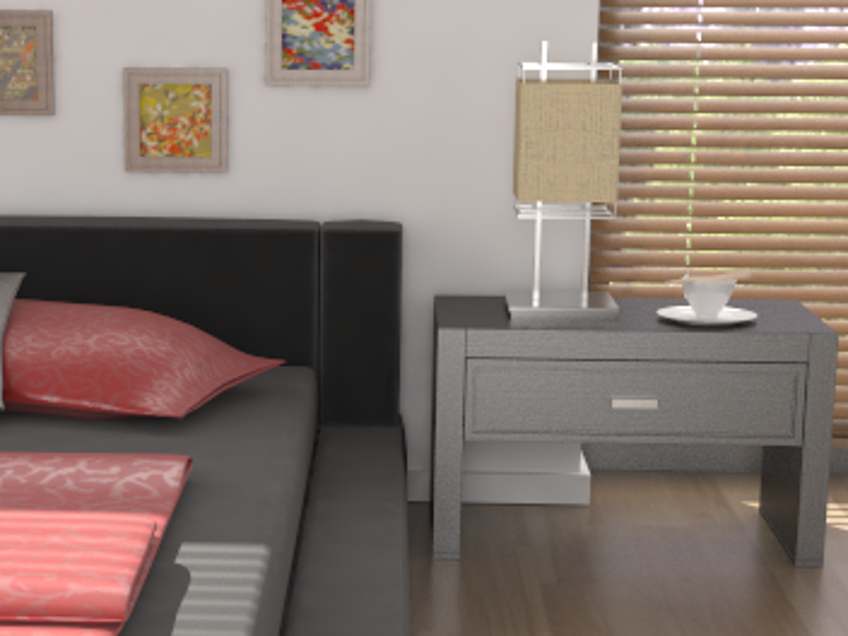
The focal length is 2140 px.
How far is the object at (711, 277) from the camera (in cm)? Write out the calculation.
Endpoints: (679, 278), (750, 276)
Actual span ≈ 12.8 cm
Span in the image = √((750 - 679)² + (278 - 276)²) = 71 px
Depth = focal length · actual span / span in the image = 2140 · 12.8 / 71 = 385.8 cm
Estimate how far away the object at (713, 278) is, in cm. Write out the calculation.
Endpoints: (677, 279), (749, 277)
Actual span ≈ 13.0 cm
Span in the image = √((749 - 677)² + (279 - 277)²) = 72 px
Depth = focal length · actual span / span in the image = 2140 · 13.0 / 72 = 386.4 cm
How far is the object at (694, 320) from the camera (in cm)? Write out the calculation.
Endpoints: (656, 314), (756, 318)
Actual span ≈ 18.3 cm
Span in the image = √((756 - 656)² + (318 - 314)²) = 100 px
Depth = focal length · actual span / span in the image = 2140 · 18.3 / 100 = 391.6 cm
